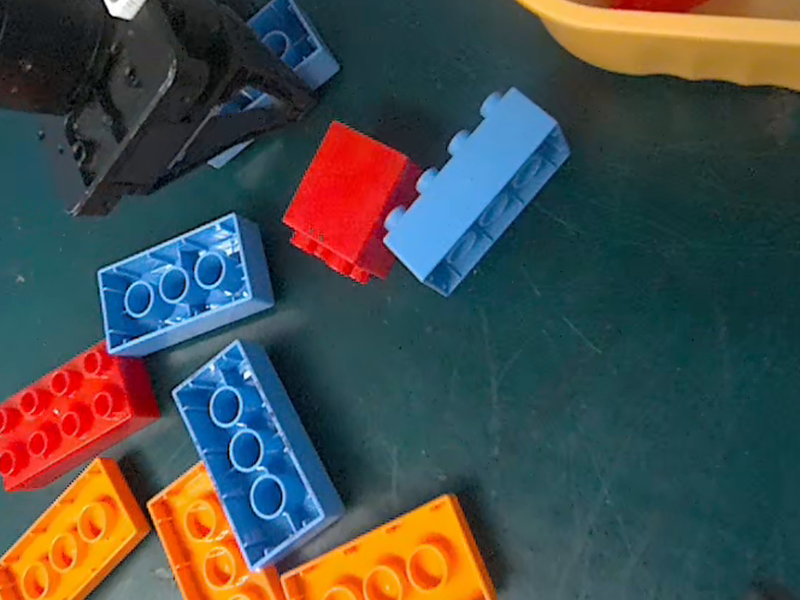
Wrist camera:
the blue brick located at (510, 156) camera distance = 262 mm.
